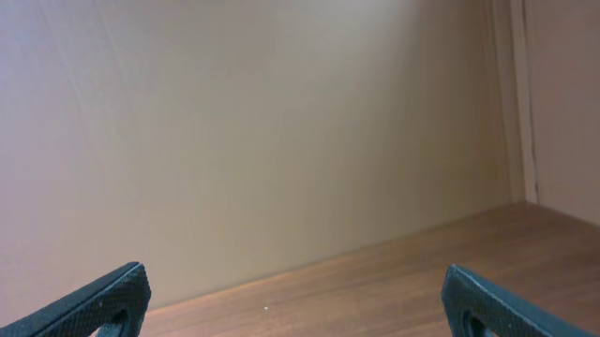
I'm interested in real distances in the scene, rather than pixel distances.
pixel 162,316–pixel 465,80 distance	79.1 cm.
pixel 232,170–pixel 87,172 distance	28.1 cm.
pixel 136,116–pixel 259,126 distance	23.3 cm.
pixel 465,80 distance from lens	61.8 cm.
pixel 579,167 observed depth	55.9 cm.
